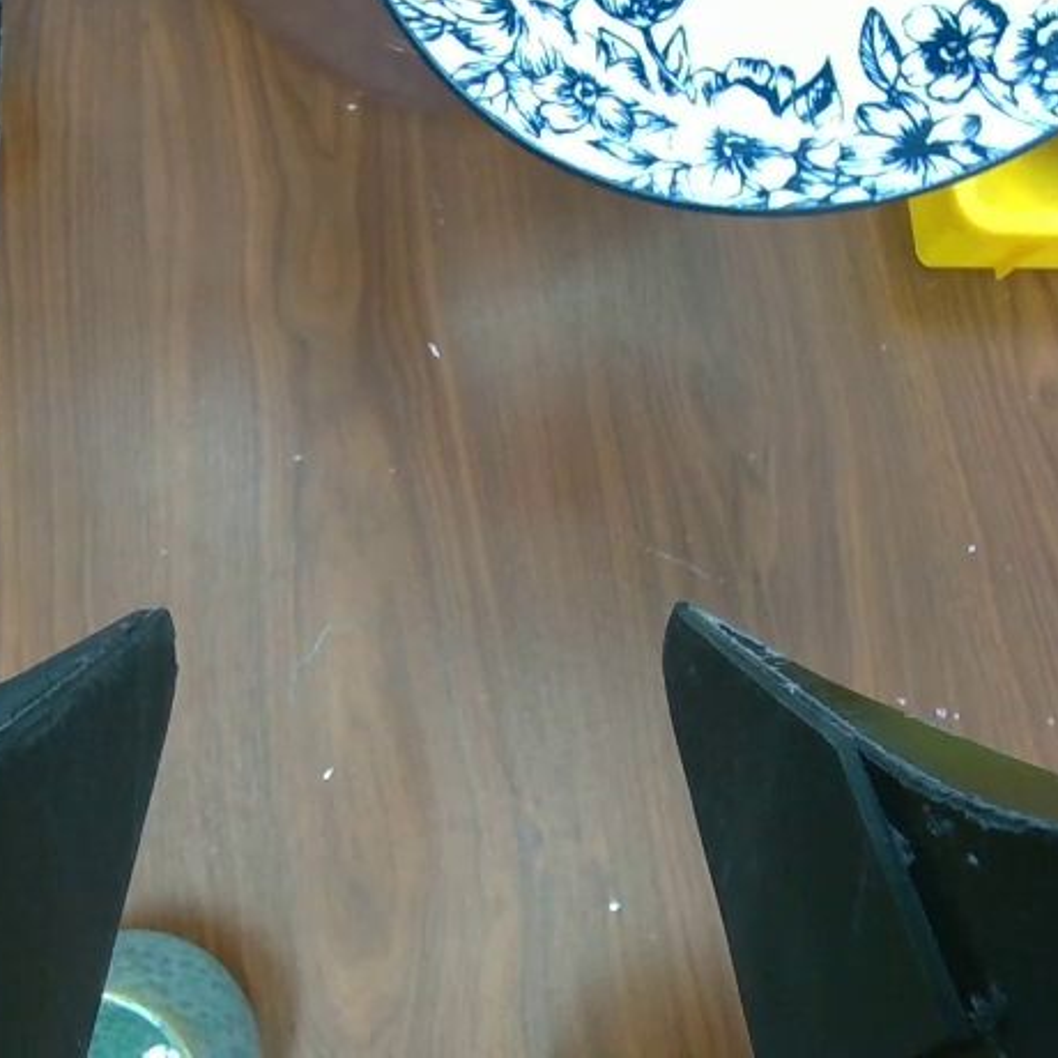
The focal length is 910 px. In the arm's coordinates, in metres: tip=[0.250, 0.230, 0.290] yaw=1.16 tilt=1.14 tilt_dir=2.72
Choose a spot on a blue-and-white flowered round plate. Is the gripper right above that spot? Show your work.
Blue-and-white flowered round plate: at (732, 81)
Where the gripper would land: (410, 713)
Error right in the image ≈ 0.075 m
Error up in the image ≈ 0.134 m
Image right, in the arm's axes = (cos(yaw), sin(yaw)) = (cos(1.16), sin(1.16)) = (0.399, 0.917)
Image up, in the arm's axes = (-sin(yaw), cos(yaw)) = (-0.917, 0.399)
Move = error right × image right + error up × image up = 0.075 × (0.399, 0.917) + 0.134 × (-0.917, 0.399) = (-0.093, 0.122) m
Target = tip + move = (0.250, 0.230) + (-0.093, 0.122) = (0.157, 0.352) m
Length of the move = √((-0.093)² + 0.122²) = 0.153 m
Lined up (within 0.02 m)? 0.153 ≥ 0.02, so no
